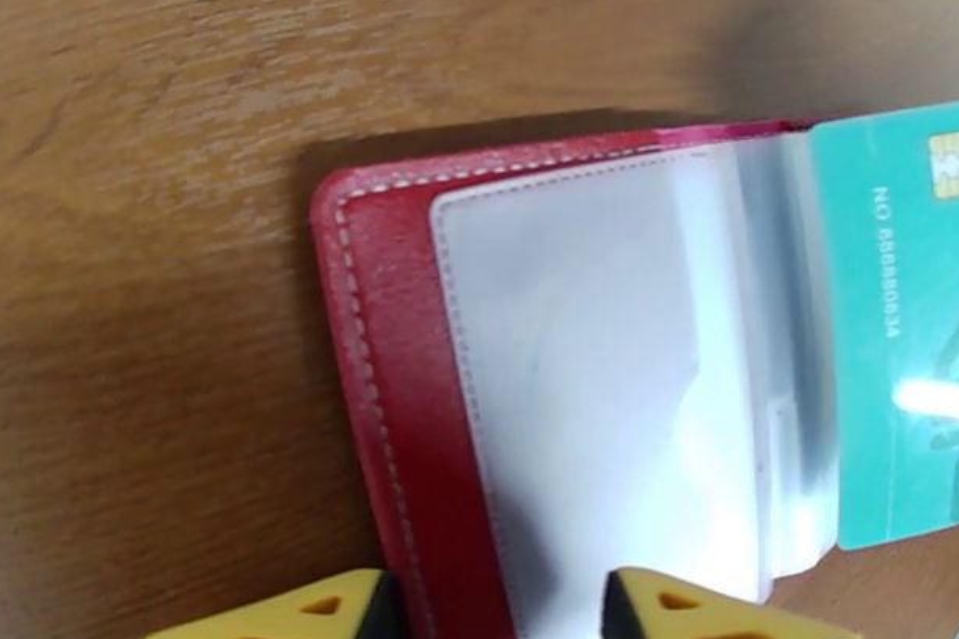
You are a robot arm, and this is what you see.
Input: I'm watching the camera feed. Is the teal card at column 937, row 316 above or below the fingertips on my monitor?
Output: above
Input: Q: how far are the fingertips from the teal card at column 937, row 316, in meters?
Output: 0.083
